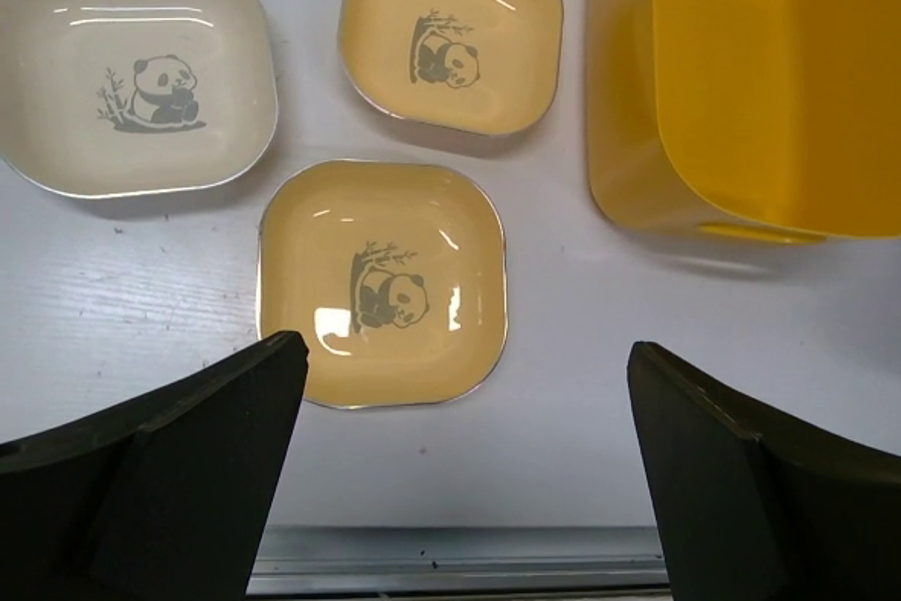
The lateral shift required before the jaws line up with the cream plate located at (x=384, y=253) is 2.4 inches left.
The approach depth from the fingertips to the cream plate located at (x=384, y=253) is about 6.8 inches.
